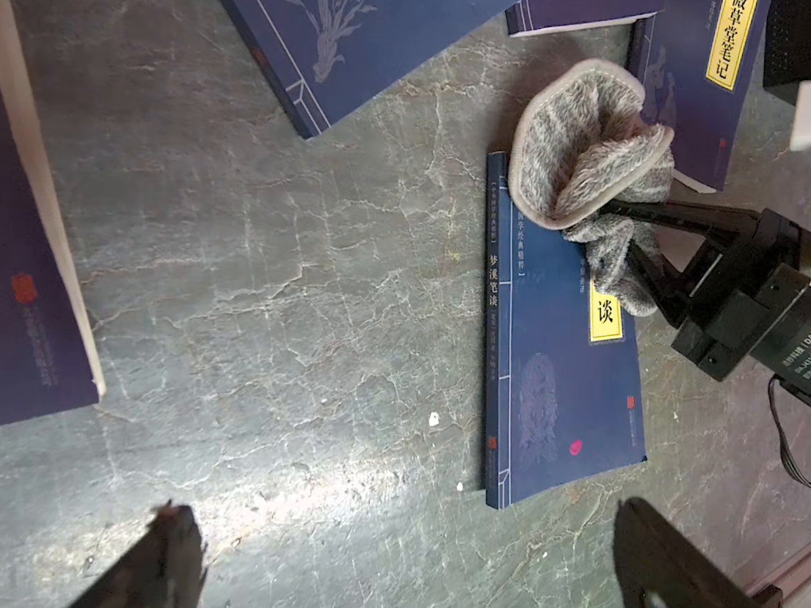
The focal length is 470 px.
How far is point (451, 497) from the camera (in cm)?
26.2
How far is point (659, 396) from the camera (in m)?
0.383
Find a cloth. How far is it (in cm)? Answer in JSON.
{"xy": [589, 156], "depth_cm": 25.3}
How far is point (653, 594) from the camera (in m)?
0.081
